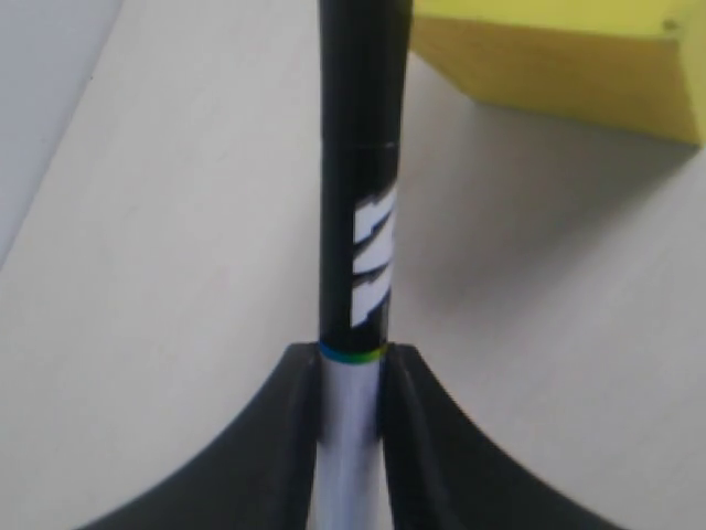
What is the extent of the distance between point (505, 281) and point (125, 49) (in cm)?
22.8

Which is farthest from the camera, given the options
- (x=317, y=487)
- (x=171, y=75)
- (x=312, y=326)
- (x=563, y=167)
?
(x=171, y=75)

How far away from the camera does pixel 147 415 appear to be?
0.228m

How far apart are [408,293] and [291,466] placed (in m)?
0.095

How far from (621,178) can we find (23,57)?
0.907 feet

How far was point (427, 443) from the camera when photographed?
7.9 centimetres

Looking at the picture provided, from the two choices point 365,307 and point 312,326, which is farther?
point 312,326

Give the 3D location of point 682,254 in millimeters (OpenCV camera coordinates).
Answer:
(75, 3, 125)

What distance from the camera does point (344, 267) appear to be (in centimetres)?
9.5

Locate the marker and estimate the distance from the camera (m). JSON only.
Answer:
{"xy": [359, 221], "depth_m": 0.091}

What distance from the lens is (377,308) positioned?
0.100 m

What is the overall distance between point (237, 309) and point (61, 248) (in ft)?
0.452

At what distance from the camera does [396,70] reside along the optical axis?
83mm

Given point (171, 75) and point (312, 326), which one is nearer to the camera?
point (312, 326)

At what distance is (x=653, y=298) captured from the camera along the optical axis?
4.99 inches

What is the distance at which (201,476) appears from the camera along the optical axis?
0.227ft

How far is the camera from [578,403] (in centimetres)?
13.3

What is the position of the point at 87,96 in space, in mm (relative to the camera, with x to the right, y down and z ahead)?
(-139, -76, 290)
